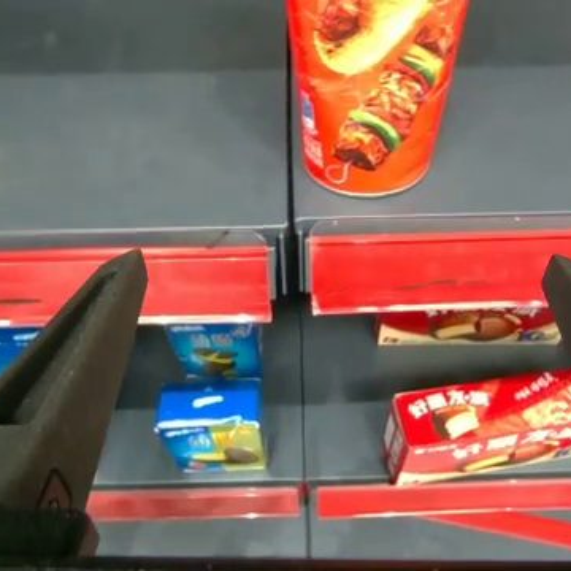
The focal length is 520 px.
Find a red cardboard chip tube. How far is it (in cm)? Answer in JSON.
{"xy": [371, 88], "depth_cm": 21.8}
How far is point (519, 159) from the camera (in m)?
0.28
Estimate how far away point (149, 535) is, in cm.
62.9
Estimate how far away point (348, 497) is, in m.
0.59
